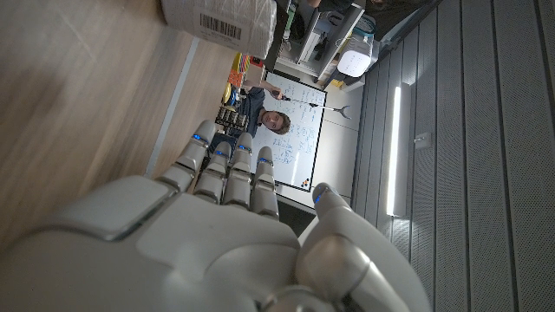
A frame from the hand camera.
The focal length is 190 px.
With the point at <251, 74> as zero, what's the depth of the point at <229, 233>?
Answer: -1.18 m
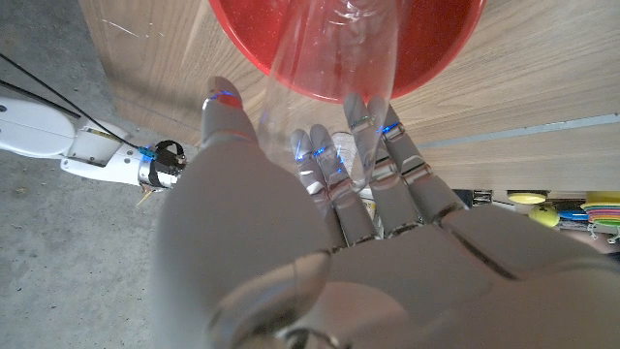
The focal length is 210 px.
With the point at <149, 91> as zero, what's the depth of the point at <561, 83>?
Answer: -0.23 m
